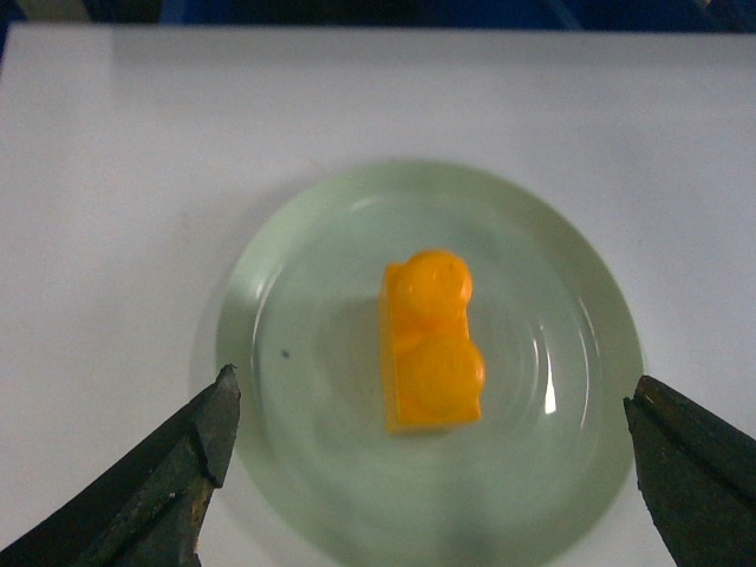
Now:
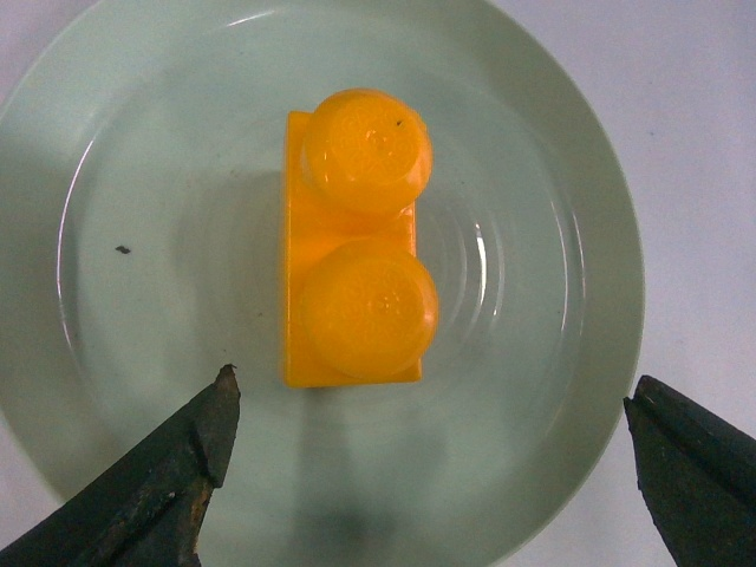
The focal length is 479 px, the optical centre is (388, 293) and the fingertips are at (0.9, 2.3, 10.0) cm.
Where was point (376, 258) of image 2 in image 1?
[446, 341]
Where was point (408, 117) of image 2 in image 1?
[456, 262]
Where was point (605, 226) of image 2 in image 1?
[607, 314]
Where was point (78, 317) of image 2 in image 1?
[262, 398]
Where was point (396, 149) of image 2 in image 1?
[451, 280]
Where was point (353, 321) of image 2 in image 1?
[436, 377]
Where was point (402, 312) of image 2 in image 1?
[463, 369]
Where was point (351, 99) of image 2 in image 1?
[424, 255]
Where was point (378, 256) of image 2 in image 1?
[447, 340]
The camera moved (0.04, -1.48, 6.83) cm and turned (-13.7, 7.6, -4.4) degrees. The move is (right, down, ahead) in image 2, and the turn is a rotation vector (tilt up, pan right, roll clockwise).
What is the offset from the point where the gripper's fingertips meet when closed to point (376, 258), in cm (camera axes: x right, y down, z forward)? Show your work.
In image 1: (446, 341)
Lens distortion: small
Without the rotation = (446, 341) rotated by (13.7, -7.6, 4.4) degrees = (383, 228)
Parallax in y = 228 - 258 = -30 px
Pixels from centre = 228 - 293 = -65 px
Depth = (focal length · move down - pixels from centre · move ahead) / parallax = (479 · (-1.48) - (-65) · 6.83) / (-30) = (-708.92 - (-443.95)) / (-30) = -264.97 / (-30) = 8.8 cm
Right of the camera = (x - centre x) · depth / focal length = (376 - 388) · 8.8 / 479 = -0.2 cm
Down from the camera = (y - centre y) · depth / focal length = (258 - 293) · 8.8 / 479 = -0.6 cm
Offset = (right, down, depth) - fingertips = (-0.2, -0.6, 8.8) - (0.9, 2.3, 10.0) = (-1.1, -2.9, -1.2) cm
If I closed now, would that point be between the fingertips? no
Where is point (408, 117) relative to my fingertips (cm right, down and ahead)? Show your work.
In image 1: (456, 262)
Lens distortion: small
Without the rotation = (456, 262) rotated by (13.7, -7.6, 4.4) degrees = (400, 147)
Parallax in y = 147 - 117 = 30 px
Pixels from centre = 147 - 293 = -146 px
Depth = (focal length · move down - pixels from centre · move ahead) / parallax = (479 · (-1.48) - (-146) · 6.83) / 30 = (-708.92 - (-997.18)) / 30 = 288.26 / 30 = 9.6 cm
Right of the camera = (x - centre x) · depth / focal length = (408 - 388) · 9.6 / 479 = 0.4 cm
Down from the camera = (y - centre y) · depth / focal length = (117 - 293) · 9.6 / 479 = -3.5 cm
Offset = (right, down, depth) - fingertips = (0.4, -3.5, 9.6) - (0.9, 2.3, 10.0) = (-0.5, -5.8, -0.4) cm
If I closed now, would that point be between the fingertips? no
